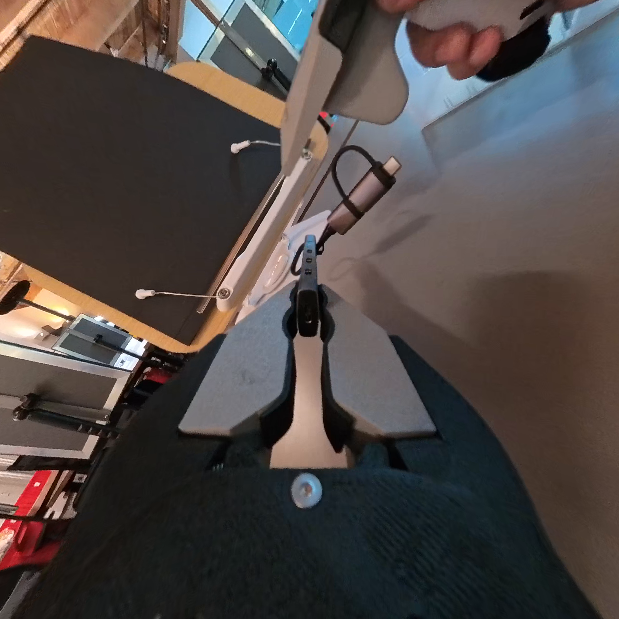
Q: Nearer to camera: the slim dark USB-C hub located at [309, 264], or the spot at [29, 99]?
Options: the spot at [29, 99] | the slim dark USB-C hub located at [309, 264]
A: the slim dark USB-C hub located at [309, 264]
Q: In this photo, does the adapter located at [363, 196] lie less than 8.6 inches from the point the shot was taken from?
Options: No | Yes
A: Yes
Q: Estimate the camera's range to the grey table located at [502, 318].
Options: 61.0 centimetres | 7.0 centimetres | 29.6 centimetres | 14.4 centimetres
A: 14.4 centimetres
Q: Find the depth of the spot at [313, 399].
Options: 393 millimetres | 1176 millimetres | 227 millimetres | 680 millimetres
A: 227 millimetres
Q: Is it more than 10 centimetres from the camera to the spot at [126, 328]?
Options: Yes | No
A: Yes
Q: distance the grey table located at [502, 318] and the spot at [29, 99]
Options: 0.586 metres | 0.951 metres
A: 0.586 metres
